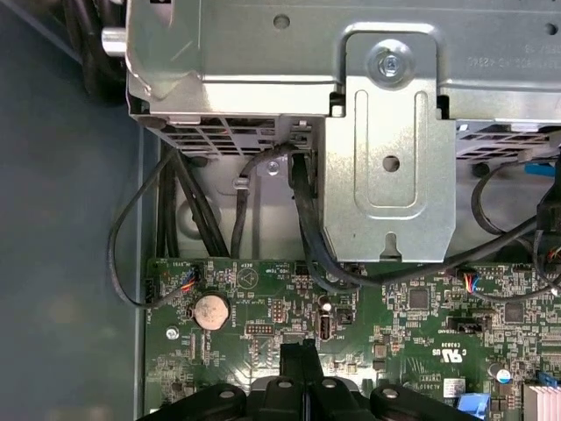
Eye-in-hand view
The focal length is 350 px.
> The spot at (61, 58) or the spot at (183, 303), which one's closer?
the spot at (61, 58)
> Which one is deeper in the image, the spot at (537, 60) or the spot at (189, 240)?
the spot at (189, 240)
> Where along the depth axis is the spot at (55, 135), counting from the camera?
around 126mm
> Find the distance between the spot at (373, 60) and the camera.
around 127mm
